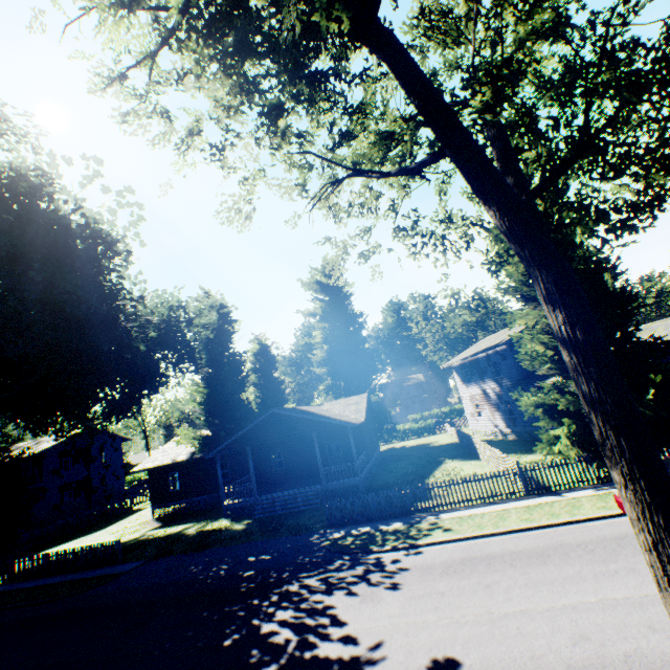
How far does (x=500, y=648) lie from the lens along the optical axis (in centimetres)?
695

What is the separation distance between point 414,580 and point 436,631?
249 cm

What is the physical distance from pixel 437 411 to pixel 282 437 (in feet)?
149

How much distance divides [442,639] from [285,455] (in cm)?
2220

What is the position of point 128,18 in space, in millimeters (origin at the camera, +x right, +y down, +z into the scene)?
(-3296, -5048, 5340)

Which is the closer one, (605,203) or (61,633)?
(605,203)

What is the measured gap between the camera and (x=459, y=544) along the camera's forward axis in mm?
11977

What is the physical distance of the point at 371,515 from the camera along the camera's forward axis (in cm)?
1634

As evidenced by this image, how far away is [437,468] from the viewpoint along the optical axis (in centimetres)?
2470

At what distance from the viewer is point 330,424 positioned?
76.2 feet

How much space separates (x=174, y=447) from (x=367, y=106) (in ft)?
112

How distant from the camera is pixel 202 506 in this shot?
95.7 feet

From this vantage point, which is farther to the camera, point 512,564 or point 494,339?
point 494,339

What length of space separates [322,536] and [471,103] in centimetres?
1695

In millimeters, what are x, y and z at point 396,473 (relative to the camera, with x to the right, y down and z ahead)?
(4759, 10779, 26031)

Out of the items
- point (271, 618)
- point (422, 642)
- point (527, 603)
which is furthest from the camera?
point (271, 618)

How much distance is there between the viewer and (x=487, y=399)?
106ft

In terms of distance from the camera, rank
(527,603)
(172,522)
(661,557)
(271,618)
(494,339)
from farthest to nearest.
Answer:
(494,339), (172,522), (271,618), (527,603), (661,557)

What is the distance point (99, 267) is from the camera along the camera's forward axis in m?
22.6

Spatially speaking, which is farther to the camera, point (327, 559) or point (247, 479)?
point (247, 479)

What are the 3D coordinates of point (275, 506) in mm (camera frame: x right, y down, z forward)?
(-3912, 11320, 22156)

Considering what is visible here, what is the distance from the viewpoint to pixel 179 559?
17.0 m

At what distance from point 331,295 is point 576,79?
39568mm
